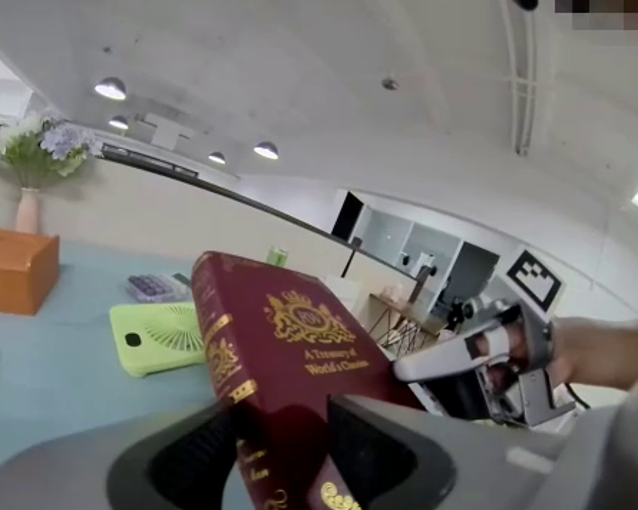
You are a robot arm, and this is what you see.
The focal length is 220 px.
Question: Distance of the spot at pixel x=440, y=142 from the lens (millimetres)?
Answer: 3346

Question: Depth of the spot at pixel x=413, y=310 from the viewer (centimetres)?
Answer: 200.5

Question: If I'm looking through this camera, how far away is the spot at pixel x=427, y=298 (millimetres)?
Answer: 4811

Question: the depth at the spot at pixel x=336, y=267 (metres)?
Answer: 1.317

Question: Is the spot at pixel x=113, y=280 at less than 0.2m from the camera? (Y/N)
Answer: N

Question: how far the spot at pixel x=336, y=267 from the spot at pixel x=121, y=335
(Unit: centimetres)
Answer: 119.0

